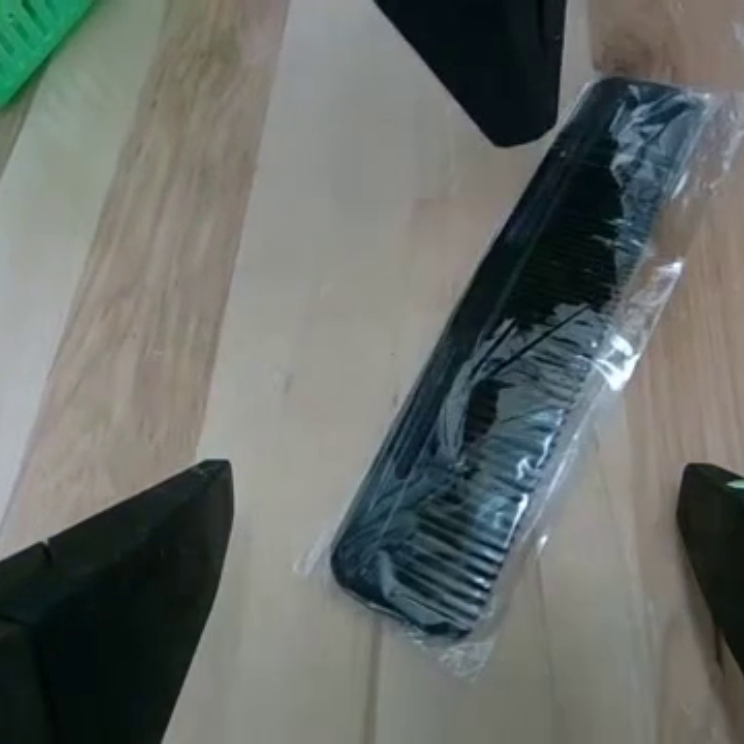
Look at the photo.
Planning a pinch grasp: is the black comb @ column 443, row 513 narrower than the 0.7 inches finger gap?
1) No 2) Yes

1)

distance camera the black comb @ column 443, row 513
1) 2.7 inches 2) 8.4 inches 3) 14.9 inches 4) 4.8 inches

4)

